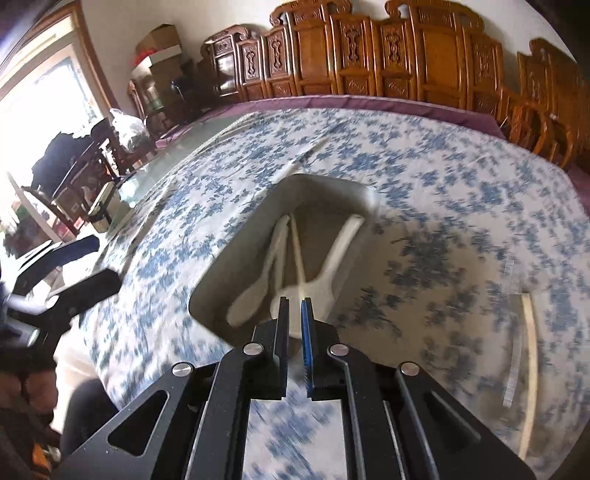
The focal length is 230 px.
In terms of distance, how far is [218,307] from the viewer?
0.218 metres

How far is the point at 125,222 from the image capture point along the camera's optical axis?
0.430 meters

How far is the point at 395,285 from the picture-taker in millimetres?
213

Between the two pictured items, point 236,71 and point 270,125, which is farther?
point 236,71

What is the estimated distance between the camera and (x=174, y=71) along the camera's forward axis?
1243mm

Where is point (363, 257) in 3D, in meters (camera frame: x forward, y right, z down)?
(0.242, 0.076, 0.009)

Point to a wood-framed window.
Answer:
(44, 92)

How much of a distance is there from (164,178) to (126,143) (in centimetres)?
137.5

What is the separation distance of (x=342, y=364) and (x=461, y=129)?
2.026 ft

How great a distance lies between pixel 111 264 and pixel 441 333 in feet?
1.743

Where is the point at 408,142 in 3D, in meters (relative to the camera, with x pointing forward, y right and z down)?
(0.375, 0.227, -0.212)

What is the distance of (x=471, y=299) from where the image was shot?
17.8cm

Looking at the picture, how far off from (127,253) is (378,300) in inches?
16.63

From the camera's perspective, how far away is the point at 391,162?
341mm

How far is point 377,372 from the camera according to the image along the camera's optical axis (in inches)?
2.75

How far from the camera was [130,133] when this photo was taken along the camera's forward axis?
4.210 ft

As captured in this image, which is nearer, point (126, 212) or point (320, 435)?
point (320, 435)

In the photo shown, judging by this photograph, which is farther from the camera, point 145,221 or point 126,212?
point 126,212
